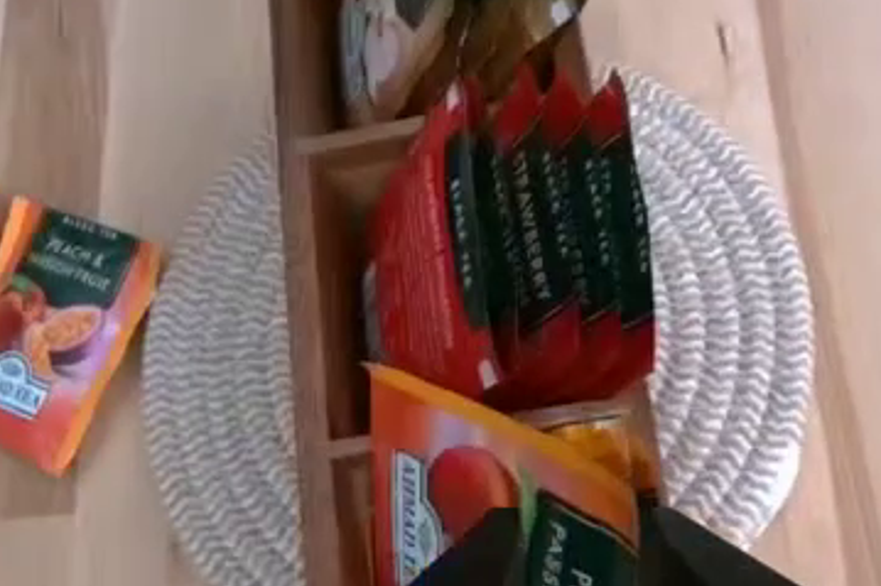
> What is the lateral distance, with direction, from the gripper tips to the orange tea sachet located at 482,484? Report lengths in millimeters.
17 to the left
> Give the depth of the orange tea sachet located at 482,484 relative to the camera. Report lengths in millimeters.
150
